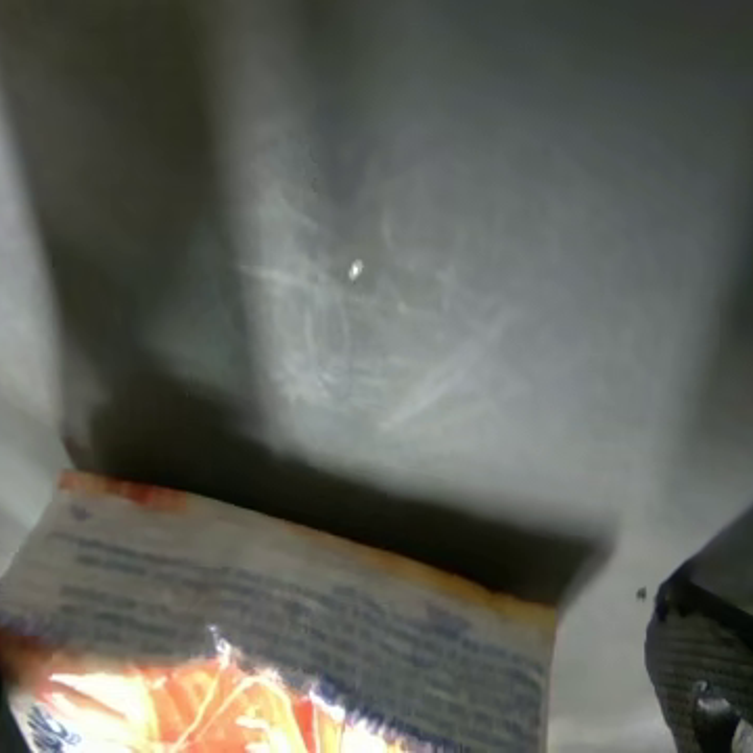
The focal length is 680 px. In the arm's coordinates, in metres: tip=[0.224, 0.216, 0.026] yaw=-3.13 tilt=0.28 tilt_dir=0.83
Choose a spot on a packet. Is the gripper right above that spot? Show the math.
Packet: pixel (201, 628)
Spot straight below the gripper: (318, 617)
Offset right in the picture ≈ -0.012 m
Offset up in the picture ≈ 0.010 m
Picture right, in the arm's axes = (cos(yaw), sin(yaw)) = (cos(-3.13), sin(-3.13)) = (-1.000, -0.012)
Picture up, in the arm's axes = (-sin(yaw), cos(yaw)) = (0.012, -1.000)
Move = offset right × picture right + offset up × picture up = -0.012 × (-1.000, -0.012) + 0.010 × (0.012, -1.000) = (0.012, -0.010) m
Goal = tip + move = (0.224, 0.216) + (0.012, -0.010) = (0.236, 0.206) m
Distance to move = √(0.012² + (-0.010)²) = 0.016 m
Lined up (within 0.02 m)? 0.016 < 0.02, so yes
